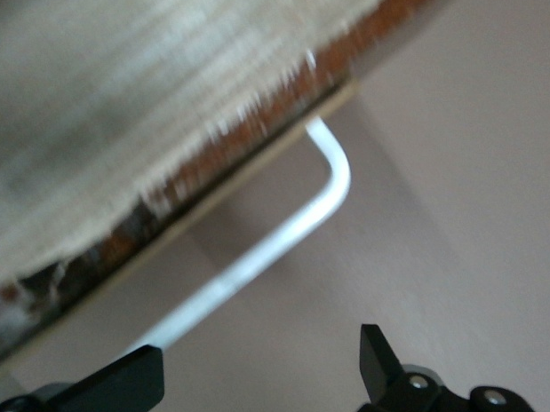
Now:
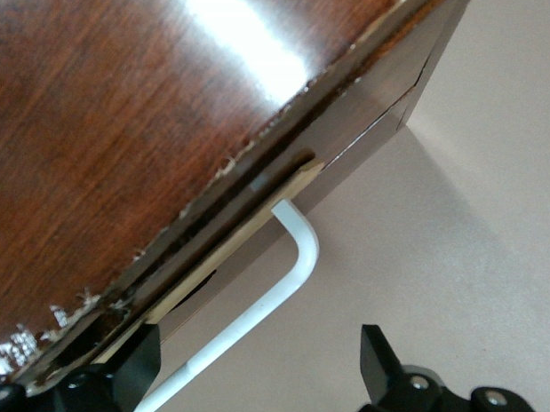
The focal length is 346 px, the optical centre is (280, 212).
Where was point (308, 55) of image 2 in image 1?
out of view
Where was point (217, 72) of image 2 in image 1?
out of view
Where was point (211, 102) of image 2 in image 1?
out of view
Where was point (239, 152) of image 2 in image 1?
moved
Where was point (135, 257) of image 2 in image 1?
moved
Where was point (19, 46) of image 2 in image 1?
out of view
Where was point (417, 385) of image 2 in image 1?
on the gripper
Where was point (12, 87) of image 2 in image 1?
out of view
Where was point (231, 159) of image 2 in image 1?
moved
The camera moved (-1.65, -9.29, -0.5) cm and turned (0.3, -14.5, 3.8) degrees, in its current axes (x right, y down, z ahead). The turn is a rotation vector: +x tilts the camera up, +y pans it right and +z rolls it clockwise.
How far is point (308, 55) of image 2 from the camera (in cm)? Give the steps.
Match in image 1: out of view, so can't triangulate
Depth: about 7.9 cm
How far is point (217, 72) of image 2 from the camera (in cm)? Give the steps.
Match in image 1: out of view, so can't triangulate
Depth: about 8.4 cm
